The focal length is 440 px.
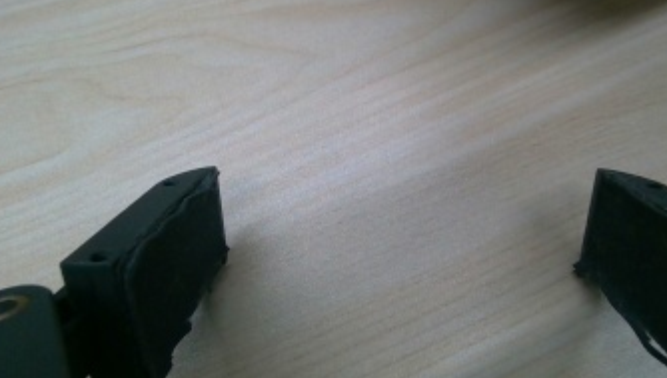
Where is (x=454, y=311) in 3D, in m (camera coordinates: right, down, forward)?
(0.028, 0.028, 0.098)

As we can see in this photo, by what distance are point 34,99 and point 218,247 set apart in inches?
3.25

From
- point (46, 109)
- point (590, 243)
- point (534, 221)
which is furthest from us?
point (46, 109)

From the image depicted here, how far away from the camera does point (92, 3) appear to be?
145 mm

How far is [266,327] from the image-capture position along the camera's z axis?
0.328 ft

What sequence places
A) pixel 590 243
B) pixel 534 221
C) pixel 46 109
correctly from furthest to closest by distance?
pixel 46 109 > pixel 534 221 > pixel 590 243

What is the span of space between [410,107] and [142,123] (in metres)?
0.075

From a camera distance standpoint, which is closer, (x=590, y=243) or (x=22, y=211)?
(x=590, y=243)

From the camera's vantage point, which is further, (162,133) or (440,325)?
(162,133)

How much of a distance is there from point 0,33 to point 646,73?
199 millimetres

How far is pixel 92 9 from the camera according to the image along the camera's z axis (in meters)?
0.144

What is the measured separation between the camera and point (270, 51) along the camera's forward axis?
13.2 cm

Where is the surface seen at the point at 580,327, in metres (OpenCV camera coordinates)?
(0.056, 0.031, 0.095)

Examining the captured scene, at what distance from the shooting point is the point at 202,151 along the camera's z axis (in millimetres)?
119

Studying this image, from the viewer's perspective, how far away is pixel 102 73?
13.2 cm

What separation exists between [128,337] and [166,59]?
0.309 feet

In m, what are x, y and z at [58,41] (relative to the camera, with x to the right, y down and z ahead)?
(-0.085, -0.046, 0.138)

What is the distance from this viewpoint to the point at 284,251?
0.350 ft

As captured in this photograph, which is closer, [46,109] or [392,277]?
[392,277]

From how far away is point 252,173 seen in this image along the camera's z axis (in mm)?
116

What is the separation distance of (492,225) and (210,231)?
6.6 centimetres

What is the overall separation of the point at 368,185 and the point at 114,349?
0.067m

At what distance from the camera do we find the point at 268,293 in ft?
0.338
